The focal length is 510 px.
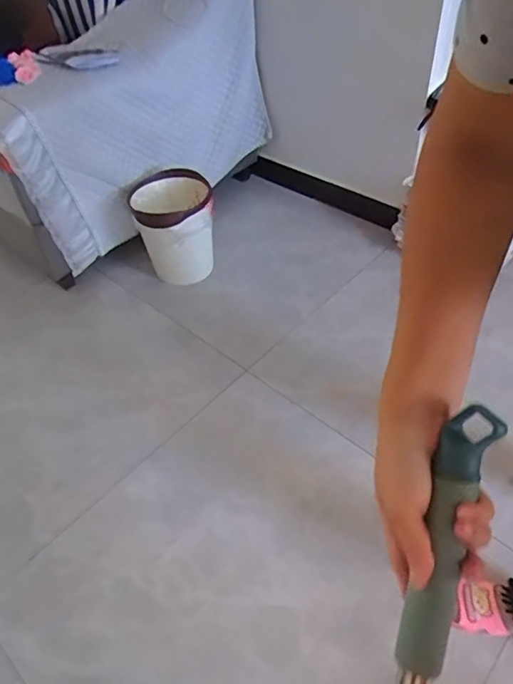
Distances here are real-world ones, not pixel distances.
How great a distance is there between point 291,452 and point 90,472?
1.574ft

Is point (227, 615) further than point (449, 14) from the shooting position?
No

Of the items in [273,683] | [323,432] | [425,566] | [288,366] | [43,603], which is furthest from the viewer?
[288,366]

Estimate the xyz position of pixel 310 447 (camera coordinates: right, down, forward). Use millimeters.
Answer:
(131, 257, 1241)

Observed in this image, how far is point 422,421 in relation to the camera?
1.198 feet

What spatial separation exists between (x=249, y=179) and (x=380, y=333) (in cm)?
90.2

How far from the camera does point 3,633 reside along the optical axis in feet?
3.290

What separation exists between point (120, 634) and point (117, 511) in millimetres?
261

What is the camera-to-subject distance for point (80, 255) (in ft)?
5.316

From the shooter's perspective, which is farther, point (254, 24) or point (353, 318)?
point (254, 24)

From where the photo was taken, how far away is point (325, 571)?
104.5 cm

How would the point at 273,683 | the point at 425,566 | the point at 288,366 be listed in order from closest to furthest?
the point at 425,566
the point at 273,683
the point at 288,366

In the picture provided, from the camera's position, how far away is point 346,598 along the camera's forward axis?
1.002 m

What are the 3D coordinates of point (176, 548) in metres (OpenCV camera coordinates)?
(-0.173, 0.446, 1.099)

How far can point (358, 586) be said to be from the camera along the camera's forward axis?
1.013m

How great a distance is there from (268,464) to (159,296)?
2.546 ft

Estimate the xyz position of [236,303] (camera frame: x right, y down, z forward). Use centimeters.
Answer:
(-7.1, -14.1, 184.6)

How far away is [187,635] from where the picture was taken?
98.6 centimetres

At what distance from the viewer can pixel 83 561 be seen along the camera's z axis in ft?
3.564

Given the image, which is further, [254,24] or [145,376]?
[254,24]

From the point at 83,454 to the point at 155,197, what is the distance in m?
0.815

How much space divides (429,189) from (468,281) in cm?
7.1

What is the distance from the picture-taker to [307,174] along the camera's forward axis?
221.6 cm
